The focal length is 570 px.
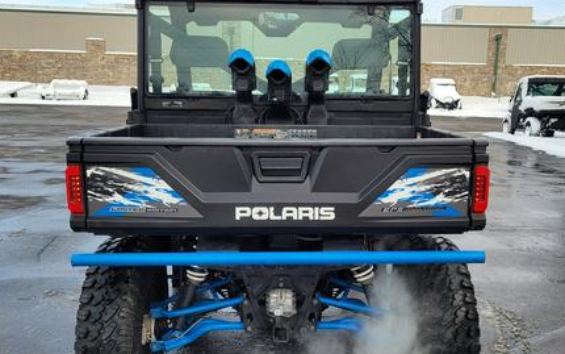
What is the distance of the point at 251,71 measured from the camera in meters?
3.97

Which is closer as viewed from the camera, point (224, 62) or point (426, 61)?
point (224, 62)

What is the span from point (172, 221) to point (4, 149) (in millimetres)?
13259

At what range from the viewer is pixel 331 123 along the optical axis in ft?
13.5

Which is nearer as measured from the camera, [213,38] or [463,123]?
[213,38]

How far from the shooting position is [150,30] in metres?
3.95

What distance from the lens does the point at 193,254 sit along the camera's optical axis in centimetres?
262

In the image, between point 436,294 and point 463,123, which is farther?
point 463,123

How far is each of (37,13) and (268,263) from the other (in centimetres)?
4223

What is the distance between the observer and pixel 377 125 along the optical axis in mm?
4070

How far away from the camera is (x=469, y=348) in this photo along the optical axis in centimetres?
295

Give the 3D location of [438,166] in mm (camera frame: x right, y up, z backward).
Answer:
(731, 49, -2648)

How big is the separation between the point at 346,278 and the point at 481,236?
4.36 meters

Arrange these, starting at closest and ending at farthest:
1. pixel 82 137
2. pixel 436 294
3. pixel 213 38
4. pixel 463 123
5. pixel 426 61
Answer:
pixel 82 137 < pixel 436 294 < pixel 213 38 < pixel 463 123 < pixel 426 61

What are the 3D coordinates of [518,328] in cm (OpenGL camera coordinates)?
(183, -118, -436)

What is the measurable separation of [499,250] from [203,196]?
4.74m

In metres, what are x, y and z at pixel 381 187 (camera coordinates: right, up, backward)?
(0.46, -0.05, -2.64)

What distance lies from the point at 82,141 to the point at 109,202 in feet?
0.97

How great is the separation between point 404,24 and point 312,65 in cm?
73

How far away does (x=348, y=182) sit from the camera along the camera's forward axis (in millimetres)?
2662

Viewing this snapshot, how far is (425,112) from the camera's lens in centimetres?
414

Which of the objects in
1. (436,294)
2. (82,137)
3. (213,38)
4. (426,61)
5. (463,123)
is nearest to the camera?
(82,137)

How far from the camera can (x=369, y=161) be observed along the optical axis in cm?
266
